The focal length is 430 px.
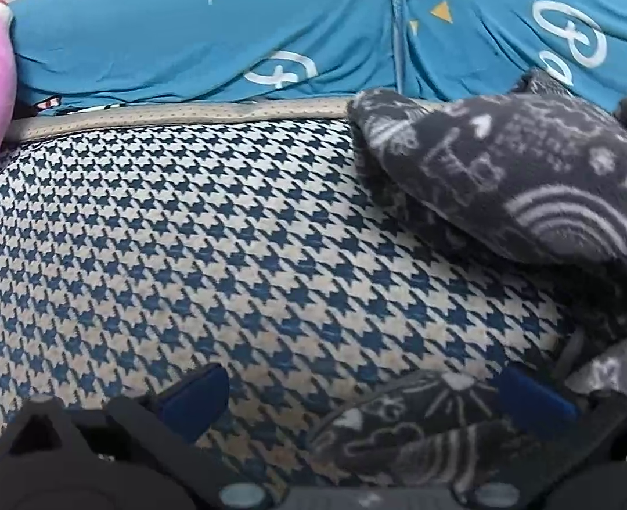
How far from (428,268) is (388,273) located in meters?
0.026

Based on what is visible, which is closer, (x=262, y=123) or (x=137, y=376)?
(x=137, y=376)

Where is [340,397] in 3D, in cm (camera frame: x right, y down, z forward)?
(1.3, 7.6, 22.0)

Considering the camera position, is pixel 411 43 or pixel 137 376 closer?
pixel 137 376

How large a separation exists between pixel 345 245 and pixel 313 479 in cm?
15.1

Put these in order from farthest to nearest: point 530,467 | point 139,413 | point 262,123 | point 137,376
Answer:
point 262,123 > point 137,376 > point 139,413 > point 530,467

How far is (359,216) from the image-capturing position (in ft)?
0.988

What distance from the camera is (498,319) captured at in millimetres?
240

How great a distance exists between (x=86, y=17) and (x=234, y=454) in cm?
48.3

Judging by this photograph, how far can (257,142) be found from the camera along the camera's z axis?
0.371 m

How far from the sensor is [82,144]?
0.404 meters

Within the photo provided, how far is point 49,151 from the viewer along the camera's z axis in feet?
1.293

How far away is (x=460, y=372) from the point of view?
0.221 meters

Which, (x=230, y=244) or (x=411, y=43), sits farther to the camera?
(x=411, y=43)

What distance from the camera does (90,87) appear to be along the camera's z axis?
0.443 m

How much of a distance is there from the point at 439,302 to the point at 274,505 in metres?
0.211

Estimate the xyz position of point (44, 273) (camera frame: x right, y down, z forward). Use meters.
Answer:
(-0.216, 0.013, 0.296)

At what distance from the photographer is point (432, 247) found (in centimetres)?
27.8

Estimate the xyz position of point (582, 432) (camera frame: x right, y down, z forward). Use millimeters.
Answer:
(51, 34, 66)

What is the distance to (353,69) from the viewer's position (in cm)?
38.4

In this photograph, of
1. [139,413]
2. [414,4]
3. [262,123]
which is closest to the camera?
[139,413]

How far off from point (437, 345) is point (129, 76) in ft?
1.396
